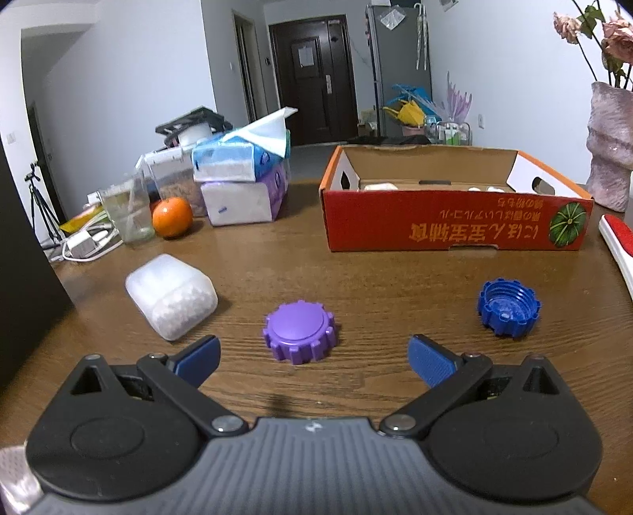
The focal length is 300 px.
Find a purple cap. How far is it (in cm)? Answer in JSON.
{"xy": [300, 333], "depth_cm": 20.4}
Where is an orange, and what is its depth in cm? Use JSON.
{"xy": [172, 218], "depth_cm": 39.4}
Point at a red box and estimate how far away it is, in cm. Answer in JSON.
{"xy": [431, 211], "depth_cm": 27.3}
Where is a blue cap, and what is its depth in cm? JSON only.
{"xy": [508, 308], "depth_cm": 20.8}
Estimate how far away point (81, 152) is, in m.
2.510
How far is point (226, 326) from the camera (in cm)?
24.4
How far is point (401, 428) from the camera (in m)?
0.057
